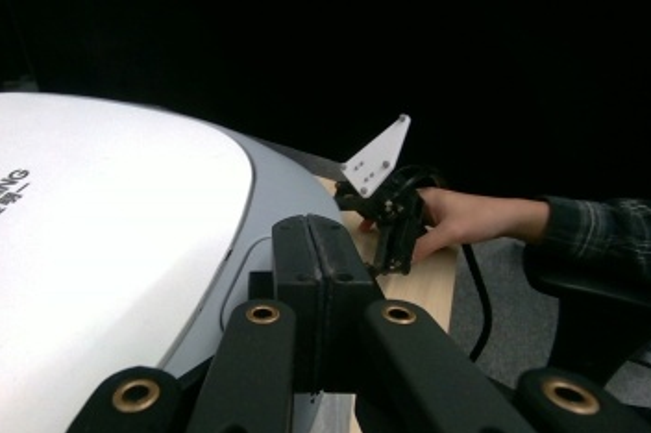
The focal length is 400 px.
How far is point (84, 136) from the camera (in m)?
0.16
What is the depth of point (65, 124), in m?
0.17
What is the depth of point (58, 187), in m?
0.14
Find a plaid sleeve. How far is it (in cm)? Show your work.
Position in the image: (600, 234)
Endpoints: (600, 268), (606, 201)
Span in the image = sqrt((606 - 600)^2 + (268 - 201)^2) = 67 px
Physical span: about 7.2 cm
Depth = focal length * physical span / span in the image = 400 * 7.2 / 67 = 43.0 cm
